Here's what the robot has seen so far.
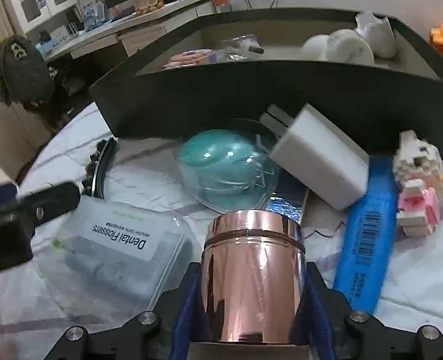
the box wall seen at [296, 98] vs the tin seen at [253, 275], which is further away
I think the box wall.
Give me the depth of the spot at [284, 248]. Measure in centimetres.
Looks like 9.3 cm.
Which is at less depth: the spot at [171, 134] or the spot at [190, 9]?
The spot at [171, 134] is the nearer one.
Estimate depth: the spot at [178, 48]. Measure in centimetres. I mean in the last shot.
Roughly 29.3 cm from the viewpoint.
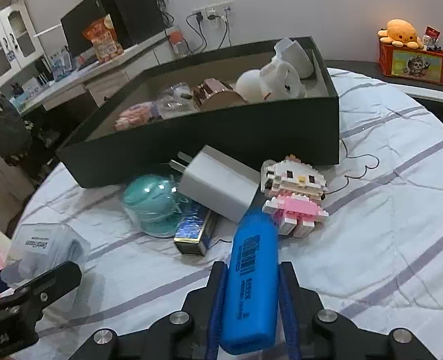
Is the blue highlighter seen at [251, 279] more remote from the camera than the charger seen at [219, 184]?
No
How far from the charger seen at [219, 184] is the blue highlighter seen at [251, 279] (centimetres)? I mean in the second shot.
The distance is about 7.8 cm.
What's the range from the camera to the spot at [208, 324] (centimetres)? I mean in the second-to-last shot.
7.9 cm or so.
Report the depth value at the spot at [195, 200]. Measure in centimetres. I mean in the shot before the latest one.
15.9 cm, roughly.
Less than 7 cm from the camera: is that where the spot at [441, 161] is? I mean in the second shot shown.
No
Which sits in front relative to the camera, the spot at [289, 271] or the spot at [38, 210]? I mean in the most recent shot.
The spot at [289, 271], it seems.
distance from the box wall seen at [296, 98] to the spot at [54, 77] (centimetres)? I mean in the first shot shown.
I get 182.6 cm.
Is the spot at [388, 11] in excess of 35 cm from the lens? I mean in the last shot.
Yes
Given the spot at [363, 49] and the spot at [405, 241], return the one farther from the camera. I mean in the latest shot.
It would be the spot at [363, 49].
